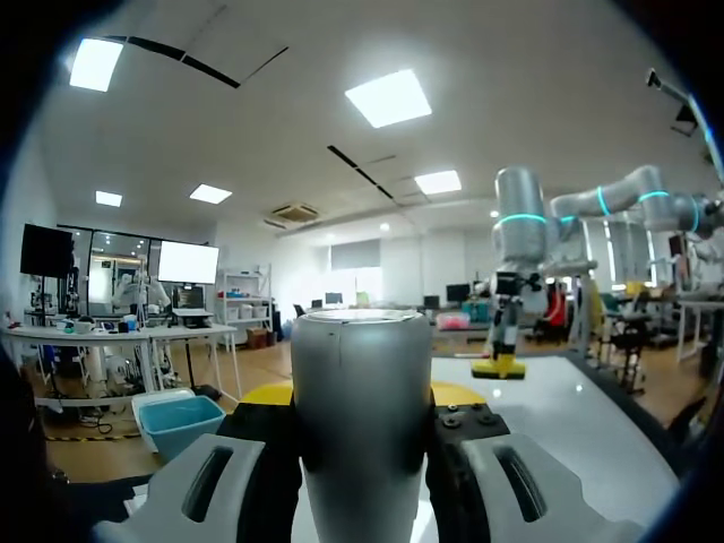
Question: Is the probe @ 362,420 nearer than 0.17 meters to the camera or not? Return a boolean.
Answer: True

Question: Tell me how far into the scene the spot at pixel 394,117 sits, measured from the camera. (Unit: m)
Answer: 1.83 meters

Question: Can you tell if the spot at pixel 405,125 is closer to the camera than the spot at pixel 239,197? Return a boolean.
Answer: True

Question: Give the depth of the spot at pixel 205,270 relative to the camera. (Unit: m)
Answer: 1.87 meters

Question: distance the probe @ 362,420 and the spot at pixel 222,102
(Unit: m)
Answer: 2.45 meters

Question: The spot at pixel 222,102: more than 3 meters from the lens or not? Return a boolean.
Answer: False

